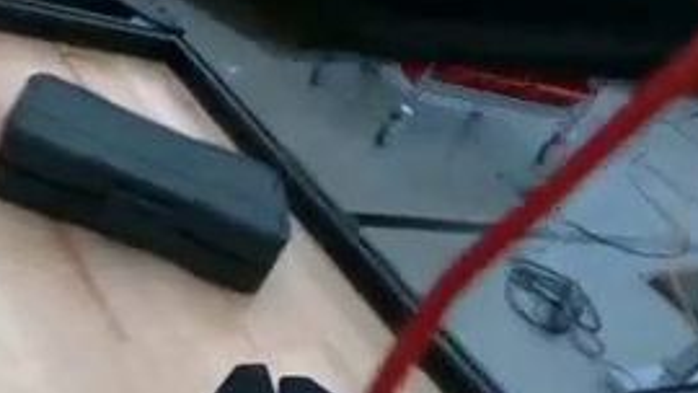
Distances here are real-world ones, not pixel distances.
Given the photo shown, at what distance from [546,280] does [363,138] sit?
0.802 meters

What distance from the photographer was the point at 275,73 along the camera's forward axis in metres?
3.184

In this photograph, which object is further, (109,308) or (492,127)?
(492,127)

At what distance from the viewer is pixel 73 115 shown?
43.0 cm

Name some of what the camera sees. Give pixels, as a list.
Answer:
- reddish-orange cord (582, 156)

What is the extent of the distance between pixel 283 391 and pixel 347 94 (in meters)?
3.327

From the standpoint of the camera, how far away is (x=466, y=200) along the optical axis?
308.7 centimetres

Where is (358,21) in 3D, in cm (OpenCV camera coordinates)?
(0.0, -1.5, 7.7)

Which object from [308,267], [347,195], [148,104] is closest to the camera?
[308,267]

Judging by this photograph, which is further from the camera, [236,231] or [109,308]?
[236,231]

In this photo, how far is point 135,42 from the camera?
25.07 inches

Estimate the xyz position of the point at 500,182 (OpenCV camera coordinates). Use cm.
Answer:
(57.1, -4.8, 343.4)

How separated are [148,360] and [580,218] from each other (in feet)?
10.857

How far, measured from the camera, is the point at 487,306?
2.456 metres

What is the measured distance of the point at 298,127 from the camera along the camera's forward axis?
9.357 feet

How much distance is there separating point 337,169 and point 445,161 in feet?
2.387

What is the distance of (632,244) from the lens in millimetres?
3572

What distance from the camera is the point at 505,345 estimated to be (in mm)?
2315
